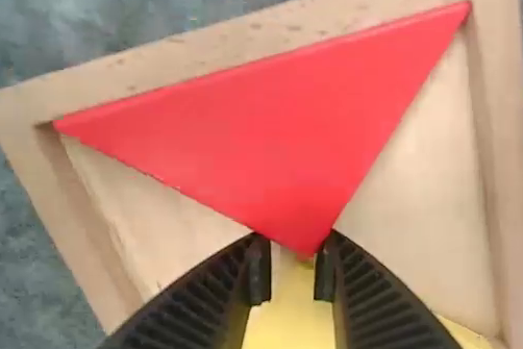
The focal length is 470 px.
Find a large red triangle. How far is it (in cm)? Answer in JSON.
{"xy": [276, 149], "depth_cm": 13.3}
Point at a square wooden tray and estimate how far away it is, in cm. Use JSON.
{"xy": [255, 24], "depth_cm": 12.4}
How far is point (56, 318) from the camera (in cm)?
15.6
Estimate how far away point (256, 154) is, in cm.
13.2
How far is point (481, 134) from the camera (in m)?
0.139
